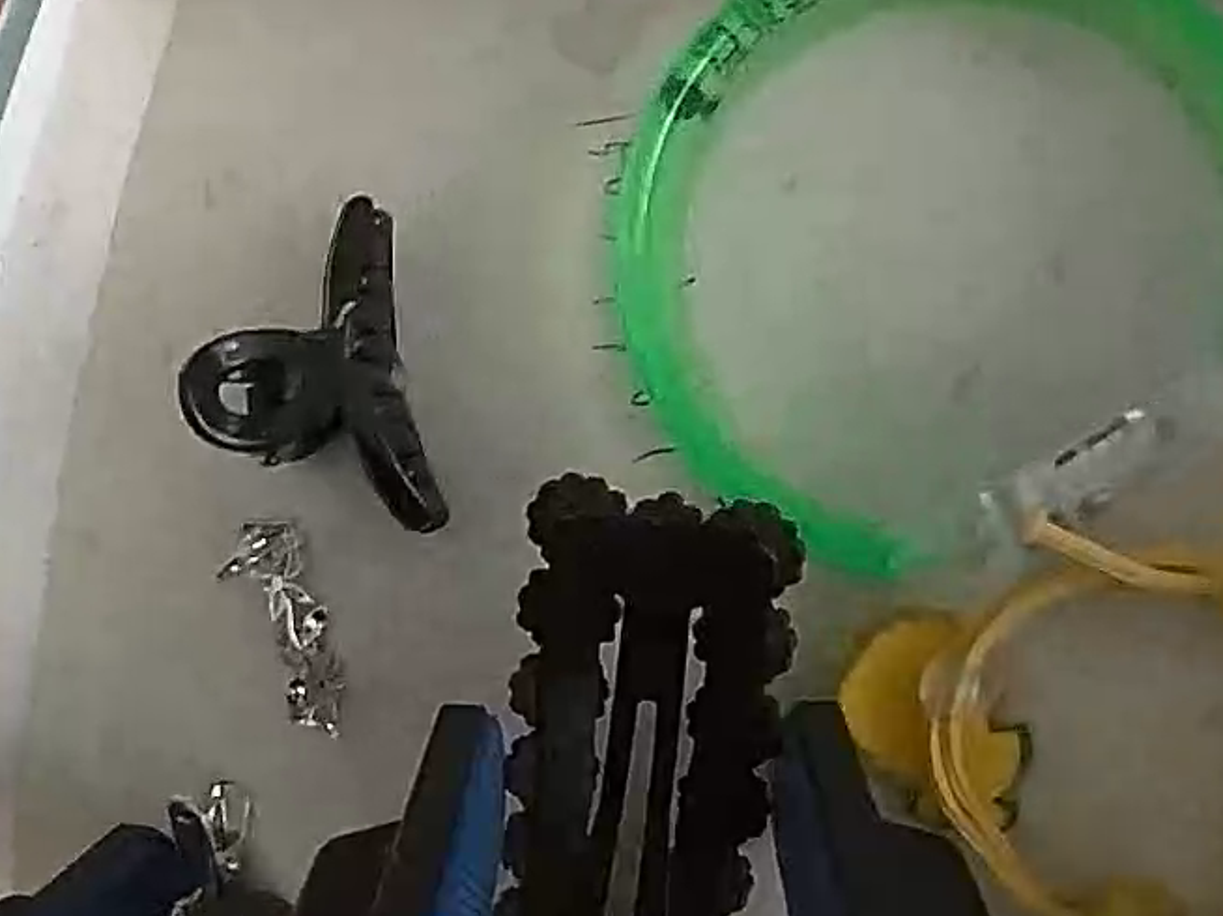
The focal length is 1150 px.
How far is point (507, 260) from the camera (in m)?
0.15
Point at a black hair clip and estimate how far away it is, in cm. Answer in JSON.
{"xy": [268, 387], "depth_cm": 14.1}
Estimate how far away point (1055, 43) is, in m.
0.12
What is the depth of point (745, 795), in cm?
12.0
